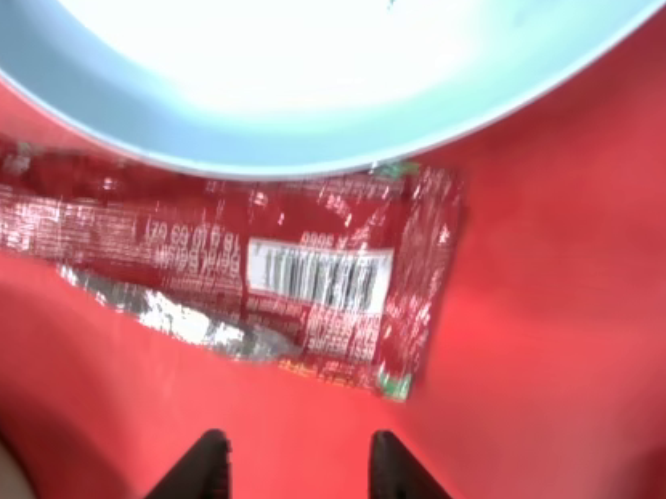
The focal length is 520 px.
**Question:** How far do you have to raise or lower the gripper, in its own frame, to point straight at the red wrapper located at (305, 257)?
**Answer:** 2.3 cm up

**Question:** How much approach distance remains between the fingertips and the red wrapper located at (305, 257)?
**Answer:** 3.6 cm

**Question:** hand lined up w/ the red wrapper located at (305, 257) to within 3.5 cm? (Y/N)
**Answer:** Y

